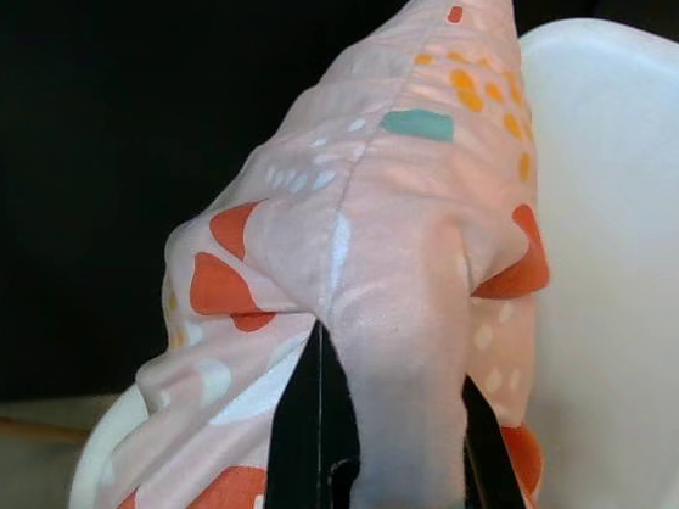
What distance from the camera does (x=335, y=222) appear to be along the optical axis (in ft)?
0.298

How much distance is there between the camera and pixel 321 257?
0.088 m

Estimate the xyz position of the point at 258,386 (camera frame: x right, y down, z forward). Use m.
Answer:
(-0.018, 0.029, 0.108)

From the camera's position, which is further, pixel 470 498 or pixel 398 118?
pixel 398 118

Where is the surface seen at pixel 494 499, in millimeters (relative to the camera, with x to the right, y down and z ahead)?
(20, 32, 65)

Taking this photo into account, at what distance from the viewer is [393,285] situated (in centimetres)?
7.4

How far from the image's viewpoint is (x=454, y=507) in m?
0.066

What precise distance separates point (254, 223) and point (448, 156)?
0.055 m

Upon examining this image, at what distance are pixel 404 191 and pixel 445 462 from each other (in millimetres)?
53

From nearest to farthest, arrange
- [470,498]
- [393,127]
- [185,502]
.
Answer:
[470,498]
[185,502]
[393,127]

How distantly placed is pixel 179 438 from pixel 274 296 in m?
0.047

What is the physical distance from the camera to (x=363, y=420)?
0.069 m

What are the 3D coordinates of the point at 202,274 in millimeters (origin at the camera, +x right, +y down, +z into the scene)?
(-42, 6, 150)

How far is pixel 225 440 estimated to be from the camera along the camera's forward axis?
0.108 m

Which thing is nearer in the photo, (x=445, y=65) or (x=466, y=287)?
(x=466, y=287)

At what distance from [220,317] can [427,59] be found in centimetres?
12.9

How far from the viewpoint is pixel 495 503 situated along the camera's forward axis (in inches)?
2.55

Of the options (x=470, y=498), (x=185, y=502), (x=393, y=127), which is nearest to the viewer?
(x=470, y=498)

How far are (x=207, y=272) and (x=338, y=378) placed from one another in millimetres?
88

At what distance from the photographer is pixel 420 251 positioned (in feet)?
0.259

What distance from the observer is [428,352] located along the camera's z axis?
0.068 metres

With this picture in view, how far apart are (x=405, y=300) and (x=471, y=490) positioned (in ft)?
0.086

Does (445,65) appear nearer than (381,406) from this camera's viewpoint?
No
